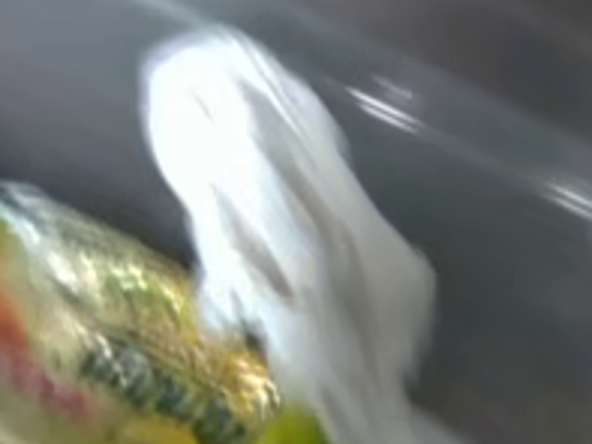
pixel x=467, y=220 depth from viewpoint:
0.242m.
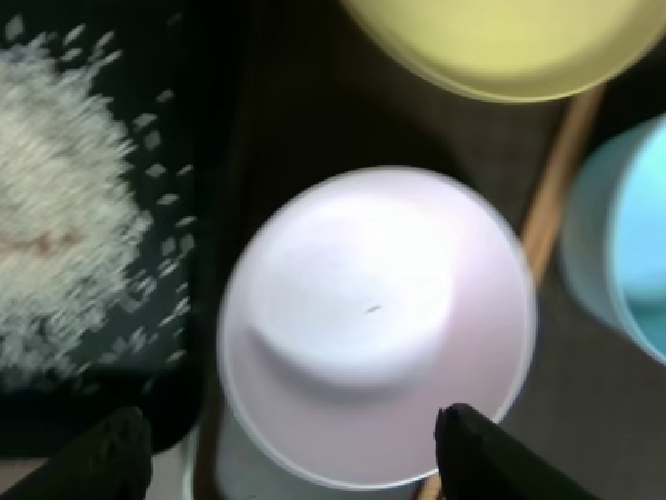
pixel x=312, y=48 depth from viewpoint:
0.213m.
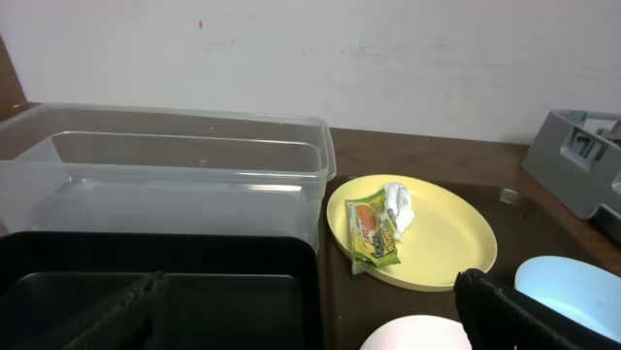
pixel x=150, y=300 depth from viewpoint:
0.087m.
